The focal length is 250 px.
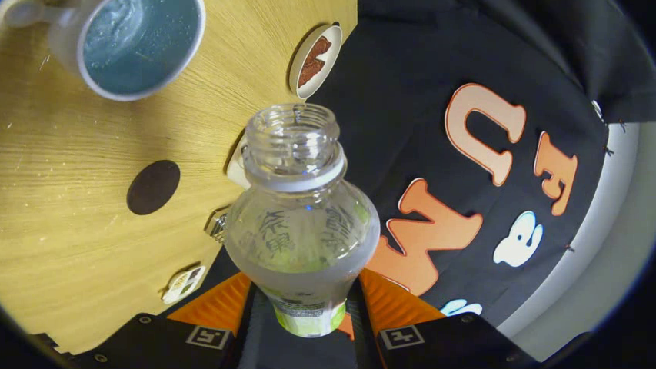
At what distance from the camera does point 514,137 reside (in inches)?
26.51

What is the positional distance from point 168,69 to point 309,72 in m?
0.481

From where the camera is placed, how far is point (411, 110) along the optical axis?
2.278ft

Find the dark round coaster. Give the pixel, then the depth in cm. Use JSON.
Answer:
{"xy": [154, 187], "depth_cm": 31.6}

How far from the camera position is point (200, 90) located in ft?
0.919

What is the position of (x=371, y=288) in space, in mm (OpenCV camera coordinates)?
(23, 61, 117)

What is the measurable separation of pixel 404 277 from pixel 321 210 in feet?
2.383

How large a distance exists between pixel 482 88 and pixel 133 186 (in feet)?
3.175

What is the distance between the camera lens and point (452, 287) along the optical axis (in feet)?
2.282

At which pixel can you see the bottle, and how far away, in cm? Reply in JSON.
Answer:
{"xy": [302, 237], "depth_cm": 8.5}

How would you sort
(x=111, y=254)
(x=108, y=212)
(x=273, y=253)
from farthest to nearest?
(x=111, y=254)
(x=108, y=212)
(x=273, y=253)

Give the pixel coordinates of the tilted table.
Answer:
(63, 237)

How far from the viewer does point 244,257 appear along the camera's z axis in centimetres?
8.8

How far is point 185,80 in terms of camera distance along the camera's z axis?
0.799ft

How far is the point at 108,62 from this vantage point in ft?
0.339

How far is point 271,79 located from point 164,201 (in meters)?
0.328

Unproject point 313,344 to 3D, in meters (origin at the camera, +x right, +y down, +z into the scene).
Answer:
(-0.038, 0.676, 0.747)

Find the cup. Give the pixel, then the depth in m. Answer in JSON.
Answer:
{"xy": [138, 38], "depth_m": 0.107}

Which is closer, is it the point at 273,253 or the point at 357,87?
the point at 273,253

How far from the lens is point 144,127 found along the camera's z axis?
22.9 centimetres

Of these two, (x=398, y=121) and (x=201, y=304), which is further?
(x=398, y=121)
